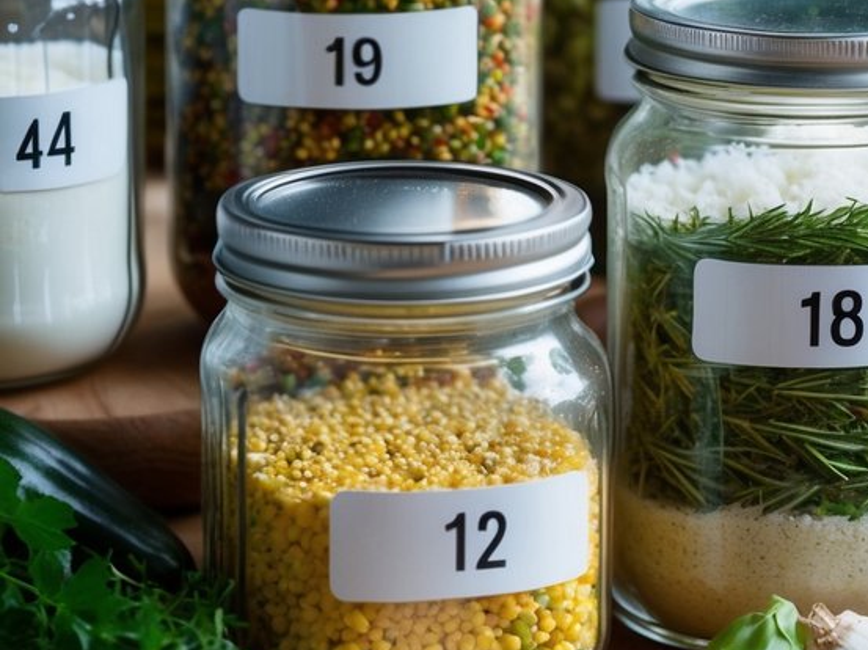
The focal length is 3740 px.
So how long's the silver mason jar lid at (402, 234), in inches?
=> I'd say 3.4 inches.
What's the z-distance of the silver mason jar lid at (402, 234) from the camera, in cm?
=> 87.2 centimetres or so.
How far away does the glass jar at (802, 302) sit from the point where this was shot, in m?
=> Looks like 0.904 metres.
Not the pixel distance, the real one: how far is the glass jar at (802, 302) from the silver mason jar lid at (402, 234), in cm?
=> 10.2 centimetres or so.
